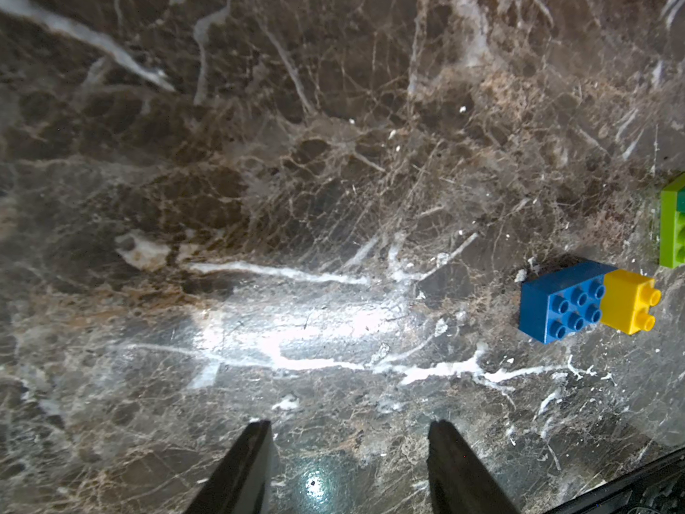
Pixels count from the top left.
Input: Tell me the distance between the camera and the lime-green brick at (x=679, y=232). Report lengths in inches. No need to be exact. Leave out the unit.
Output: 9
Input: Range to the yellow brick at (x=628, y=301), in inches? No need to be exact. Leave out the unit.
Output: 7
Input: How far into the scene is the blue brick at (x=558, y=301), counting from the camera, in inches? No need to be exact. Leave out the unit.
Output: 7
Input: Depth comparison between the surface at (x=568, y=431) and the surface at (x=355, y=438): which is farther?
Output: surface at (x=568, y=431)
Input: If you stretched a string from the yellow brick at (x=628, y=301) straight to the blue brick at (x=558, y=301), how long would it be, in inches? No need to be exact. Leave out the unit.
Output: 2
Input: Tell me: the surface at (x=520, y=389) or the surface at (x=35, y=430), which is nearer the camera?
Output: surface at (x=35, y=430)
